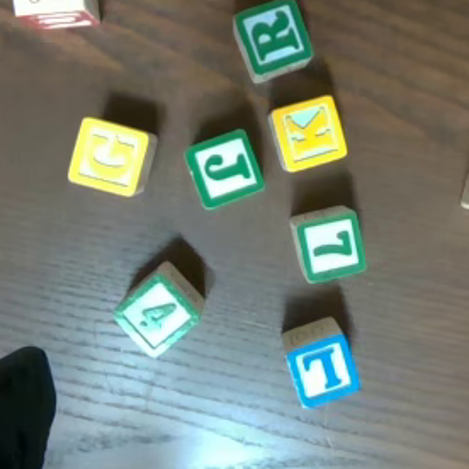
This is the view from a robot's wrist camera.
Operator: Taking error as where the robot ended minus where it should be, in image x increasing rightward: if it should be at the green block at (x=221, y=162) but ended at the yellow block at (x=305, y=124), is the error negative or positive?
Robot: positive
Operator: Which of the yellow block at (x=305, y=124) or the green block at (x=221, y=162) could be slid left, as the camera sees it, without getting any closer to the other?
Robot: the green block
